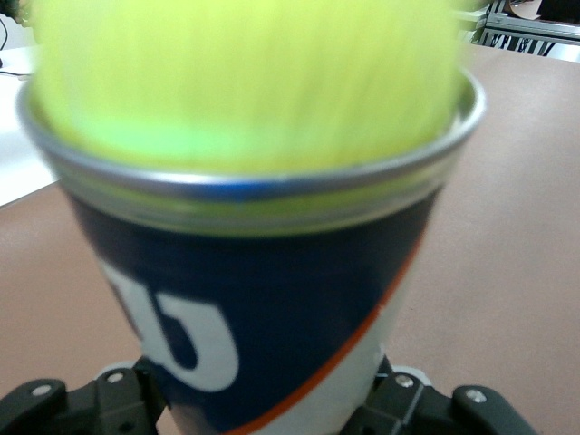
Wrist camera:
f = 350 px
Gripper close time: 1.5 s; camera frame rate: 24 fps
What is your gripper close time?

1.5 s

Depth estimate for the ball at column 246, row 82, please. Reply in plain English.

Roughly 64 millimetres from the viewpoint.

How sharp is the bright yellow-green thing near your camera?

Blurry, with streaky motion blur.

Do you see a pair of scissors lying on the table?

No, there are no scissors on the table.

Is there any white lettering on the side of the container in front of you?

Yes, part of some white lettering shows on its side.

